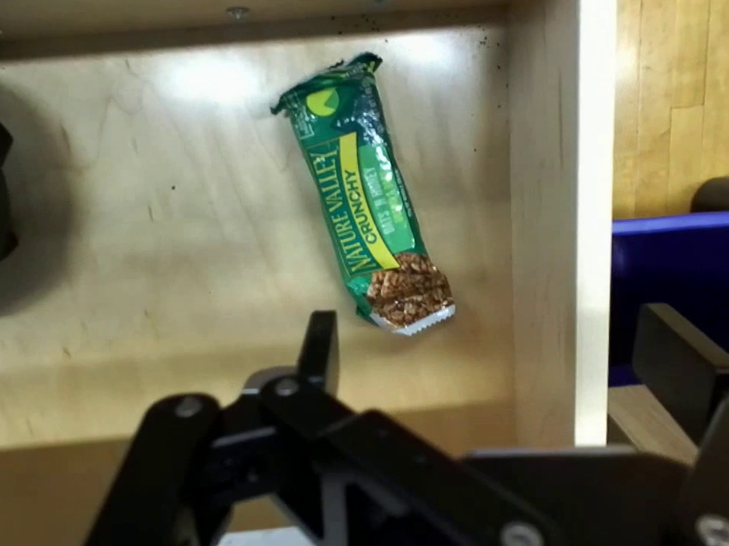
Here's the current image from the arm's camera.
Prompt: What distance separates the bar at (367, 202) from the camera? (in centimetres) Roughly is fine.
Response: Depth: 26 centimetres.

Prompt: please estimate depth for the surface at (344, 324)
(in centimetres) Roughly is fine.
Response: That's 30 centimetres.

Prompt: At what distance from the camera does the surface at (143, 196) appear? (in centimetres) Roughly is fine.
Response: Looks like 28 centimetres.

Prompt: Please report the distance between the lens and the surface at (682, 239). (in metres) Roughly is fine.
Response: 0.51 metres.

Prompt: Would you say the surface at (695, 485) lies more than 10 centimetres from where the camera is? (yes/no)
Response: No

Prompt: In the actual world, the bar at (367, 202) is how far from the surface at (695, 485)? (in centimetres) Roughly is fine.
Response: 20 centimetres

